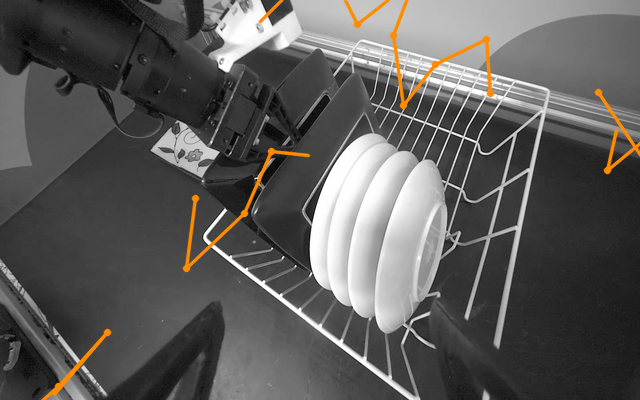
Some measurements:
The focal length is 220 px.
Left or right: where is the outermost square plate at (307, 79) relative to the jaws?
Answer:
Left.
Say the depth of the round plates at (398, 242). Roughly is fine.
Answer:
Approximately 21 centimetres.
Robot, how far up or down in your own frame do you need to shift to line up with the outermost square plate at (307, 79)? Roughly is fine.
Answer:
Up: 7 centimetres.
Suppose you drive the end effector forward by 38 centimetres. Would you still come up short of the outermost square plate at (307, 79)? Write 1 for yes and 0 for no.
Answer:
0
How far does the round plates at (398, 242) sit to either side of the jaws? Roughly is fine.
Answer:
Right: 7 centimetres.
